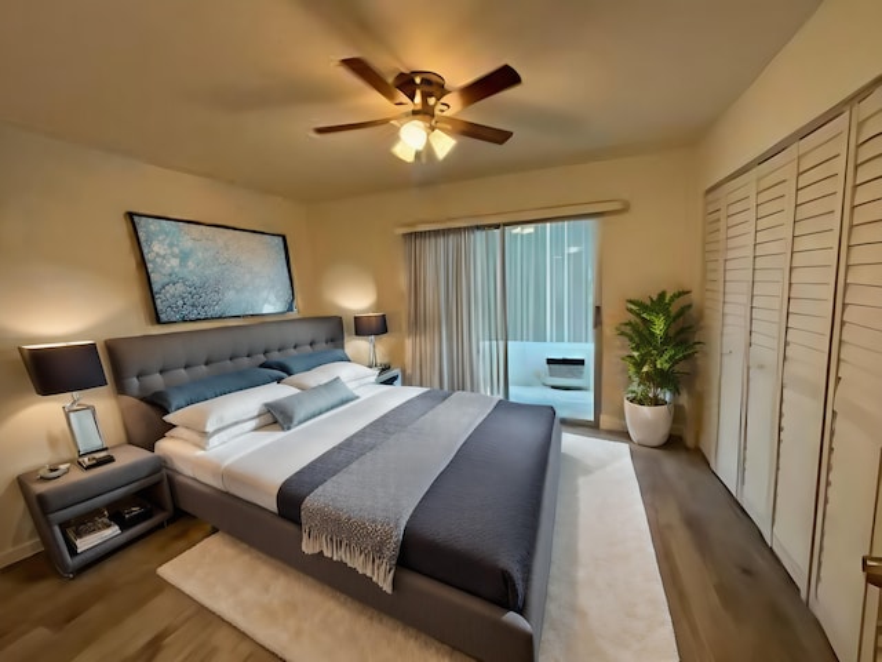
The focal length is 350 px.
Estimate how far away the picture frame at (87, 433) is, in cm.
219.1
